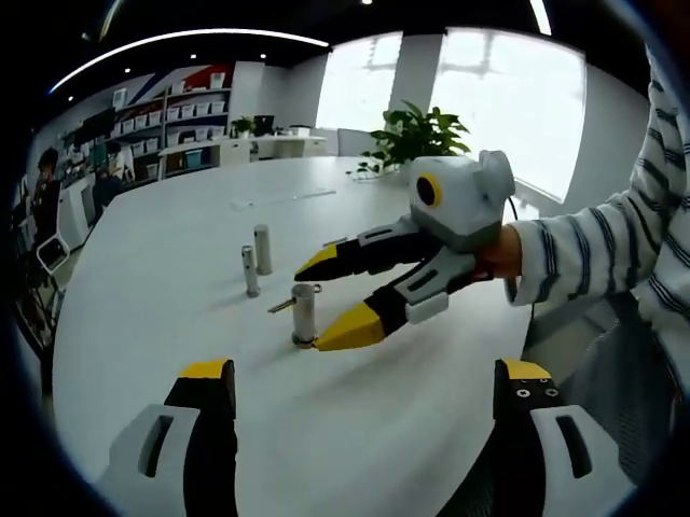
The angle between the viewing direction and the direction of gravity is 57 deg.
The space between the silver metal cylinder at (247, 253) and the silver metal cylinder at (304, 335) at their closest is 0.075 m.
